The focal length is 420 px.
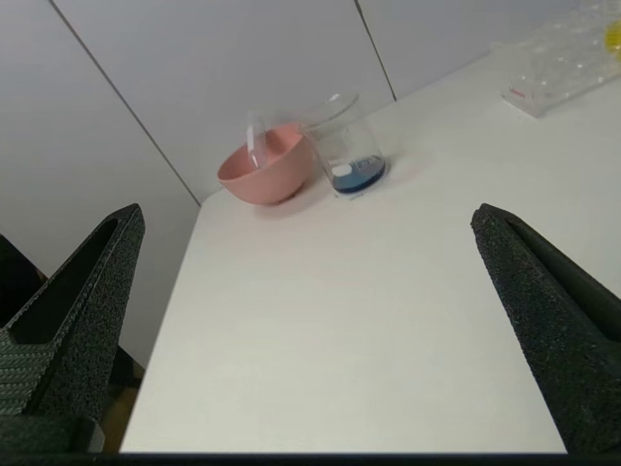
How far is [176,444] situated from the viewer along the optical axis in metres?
0.354

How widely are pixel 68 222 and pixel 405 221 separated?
0.684 meters

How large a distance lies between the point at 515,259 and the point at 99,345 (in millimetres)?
97

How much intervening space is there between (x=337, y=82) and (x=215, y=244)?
0.332 m

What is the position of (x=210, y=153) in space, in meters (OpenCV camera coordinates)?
(-0.182, -0.145, 0.742)

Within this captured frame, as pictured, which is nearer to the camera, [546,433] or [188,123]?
[546,433]

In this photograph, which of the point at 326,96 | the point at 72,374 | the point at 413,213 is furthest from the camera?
the point at 326,96

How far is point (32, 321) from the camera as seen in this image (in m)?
0.074

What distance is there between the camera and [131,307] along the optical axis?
3.110 feet

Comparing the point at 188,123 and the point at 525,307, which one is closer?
the point at 525,307

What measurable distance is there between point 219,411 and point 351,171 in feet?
1.010

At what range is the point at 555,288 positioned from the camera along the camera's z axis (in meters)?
0.089

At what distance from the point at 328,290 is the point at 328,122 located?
19.8cm

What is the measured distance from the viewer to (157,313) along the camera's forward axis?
965 millimetres

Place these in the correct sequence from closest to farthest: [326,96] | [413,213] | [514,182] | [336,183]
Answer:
[514,182]
[413,213]
[336,183]
[326,96]

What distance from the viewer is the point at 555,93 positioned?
464mm

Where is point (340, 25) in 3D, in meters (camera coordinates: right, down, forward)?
(0.045, -0.318, 0.642)

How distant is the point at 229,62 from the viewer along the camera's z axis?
0.656 meters

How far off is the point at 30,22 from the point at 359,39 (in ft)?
1.662

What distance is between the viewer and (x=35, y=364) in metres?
0.066

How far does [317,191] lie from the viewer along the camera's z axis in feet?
1.920

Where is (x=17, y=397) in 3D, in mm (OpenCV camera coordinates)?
(-46, 26, 61)

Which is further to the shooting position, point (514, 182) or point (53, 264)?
point (53, 264)
